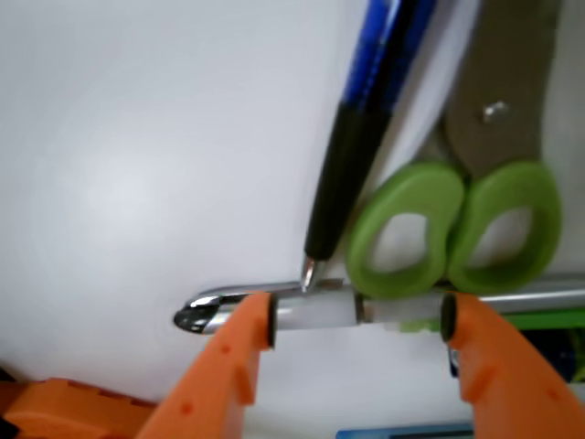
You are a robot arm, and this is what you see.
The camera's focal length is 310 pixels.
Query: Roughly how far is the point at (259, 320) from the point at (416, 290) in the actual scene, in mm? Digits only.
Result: 45
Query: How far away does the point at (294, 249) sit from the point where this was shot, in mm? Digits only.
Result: 90
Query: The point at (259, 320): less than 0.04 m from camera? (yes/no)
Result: no
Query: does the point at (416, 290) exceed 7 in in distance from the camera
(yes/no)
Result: no
